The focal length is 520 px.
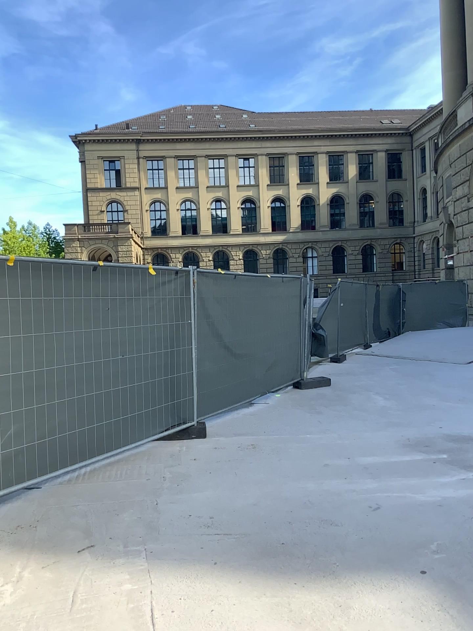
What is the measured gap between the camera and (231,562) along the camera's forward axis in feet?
10.4

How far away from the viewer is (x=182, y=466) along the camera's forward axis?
492 centimetres

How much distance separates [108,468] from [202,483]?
0.97m

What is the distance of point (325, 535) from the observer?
11.5 ft

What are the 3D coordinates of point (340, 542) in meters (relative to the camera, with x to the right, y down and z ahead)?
(0.68, 1.51, 3.39)

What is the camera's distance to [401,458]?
4965 mm

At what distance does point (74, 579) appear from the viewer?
9.82ft

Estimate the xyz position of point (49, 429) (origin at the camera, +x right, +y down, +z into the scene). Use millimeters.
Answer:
(-1622, 1047, 4562)

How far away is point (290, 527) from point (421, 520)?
94 cm

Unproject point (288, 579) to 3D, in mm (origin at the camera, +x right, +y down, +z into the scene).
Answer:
(300, 1537, 2975)

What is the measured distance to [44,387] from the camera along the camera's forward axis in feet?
15.1

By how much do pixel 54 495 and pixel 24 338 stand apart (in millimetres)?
1332

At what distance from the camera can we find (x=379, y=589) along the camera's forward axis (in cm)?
286

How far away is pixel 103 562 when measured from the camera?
3.18m

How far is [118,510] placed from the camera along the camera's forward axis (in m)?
3.94
